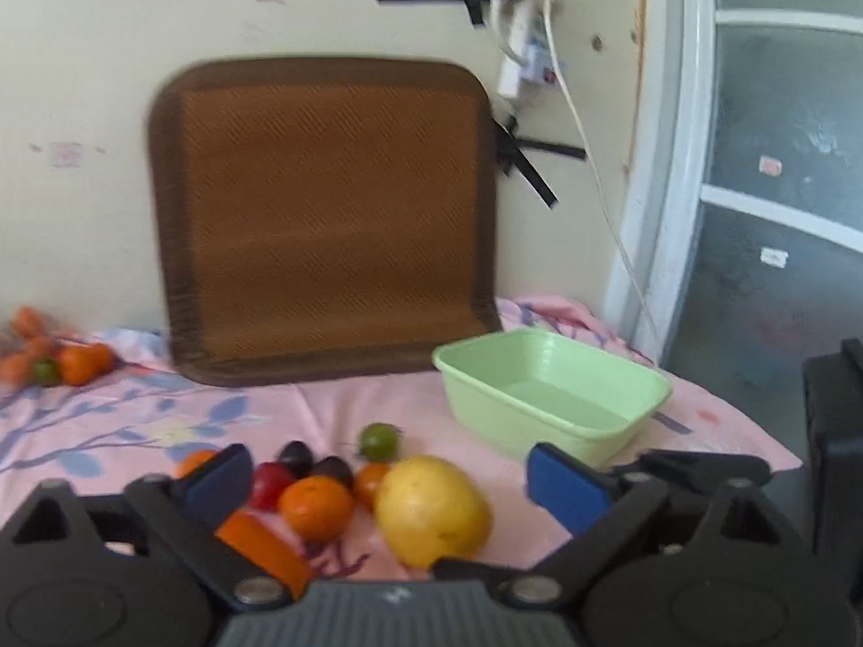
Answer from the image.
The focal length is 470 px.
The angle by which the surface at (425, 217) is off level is 88 deg.
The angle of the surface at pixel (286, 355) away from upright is 82 deg.
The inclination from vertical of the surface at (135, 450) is 90 deg.
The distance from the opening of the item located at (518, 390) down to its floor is 5.2 cm.
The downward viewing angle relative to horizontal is 18 deg.
